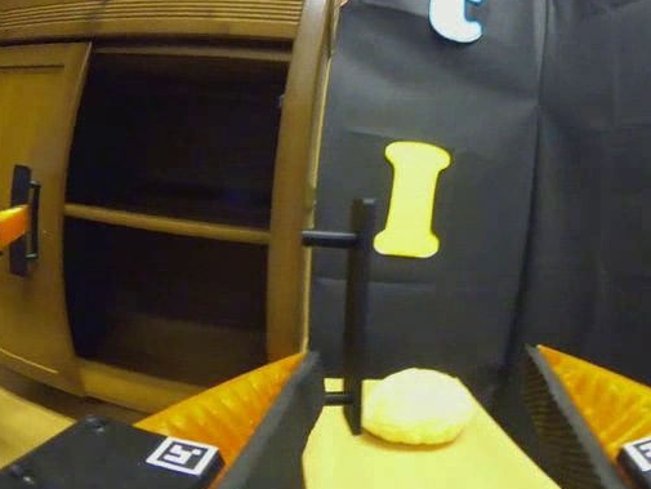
Let me know whether pixel (478, 156) is farther from the camera than 2000 millimetres.
[A] No
[B] Yes
A
Depth to pixel (382, 186), please.
[A] 471 millimetres
[B] 1001 millimetres
B
Who's farther from the camera here, pixel (303, 125) or pixel (459, 379)?
[A] pixel (459, 379)
[B] pixel (303, 125)
A
